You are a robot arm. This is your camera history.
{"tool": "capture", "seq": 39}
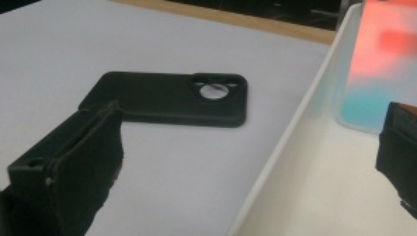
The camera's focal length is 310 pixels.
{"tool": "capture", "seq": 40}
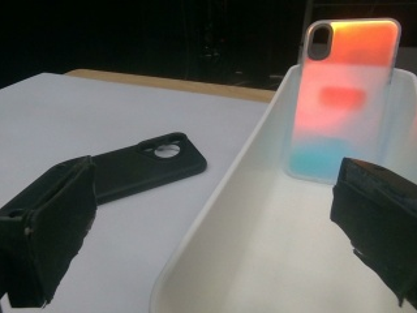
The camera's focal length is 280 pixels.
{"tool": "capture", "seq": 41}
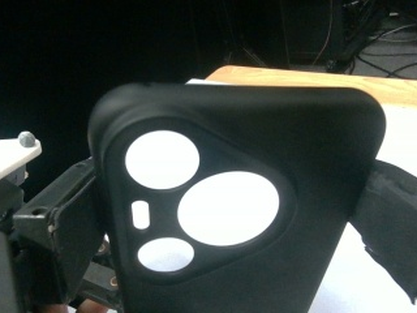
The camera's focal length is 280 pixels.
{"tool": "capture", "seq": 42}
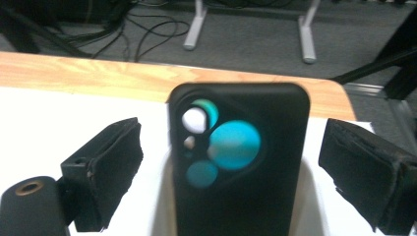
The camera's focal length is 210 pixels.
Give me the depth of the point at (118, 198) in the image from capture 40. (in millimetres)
Close to 270 millimeters.

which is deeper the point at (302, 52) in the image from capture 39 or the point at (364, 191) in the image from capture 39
The point at (302, 52) in the image from capture 39 is the farther one.

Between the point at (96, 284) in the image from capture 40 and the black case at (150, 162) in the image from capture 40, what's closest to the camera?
The closer one is the point at (96, 284) in the image from capture 40.

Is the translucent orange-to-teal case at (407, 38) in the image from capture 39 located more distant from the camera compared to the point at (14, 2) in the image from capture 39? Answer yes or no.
no

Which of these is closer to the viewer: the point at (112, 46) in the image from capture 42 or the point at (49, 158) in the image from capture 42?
Looks like the point at (49, 158) in the image from capture 42.

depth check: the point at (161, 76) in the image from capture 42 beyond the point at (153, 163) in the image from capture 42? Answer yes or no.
yes

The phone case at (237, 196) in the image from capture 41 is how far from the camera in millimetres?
The depth is 79 millimeters.

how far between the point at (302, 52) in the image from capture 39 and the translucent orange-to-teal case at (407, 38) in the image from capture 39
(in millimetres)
Straight line: 152 millimeters.

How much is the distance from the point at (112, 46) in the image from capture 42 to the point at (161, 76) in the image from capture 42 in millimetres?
It's about 1237 millimeters.

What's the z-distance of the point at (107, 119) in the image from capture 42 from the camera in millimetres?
I'd say 273 millimeters.

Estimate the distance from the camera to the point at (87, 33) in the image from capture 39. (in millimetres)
About 465 millimeters from the camera.

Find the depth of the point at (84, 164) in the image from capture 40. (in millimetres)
85 millimeters or so.

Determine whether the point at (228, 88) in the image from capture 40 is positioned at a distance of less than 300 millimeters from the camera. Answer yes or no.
no

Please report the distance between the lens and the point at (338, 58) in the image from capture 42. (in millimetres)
Maybe 1342 millimeters.

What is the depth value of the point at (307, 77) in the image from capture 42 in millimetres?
1249 millimeters, roughly.

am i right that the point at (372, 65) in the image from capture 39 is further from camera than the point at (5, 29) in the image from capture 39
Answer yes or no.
no

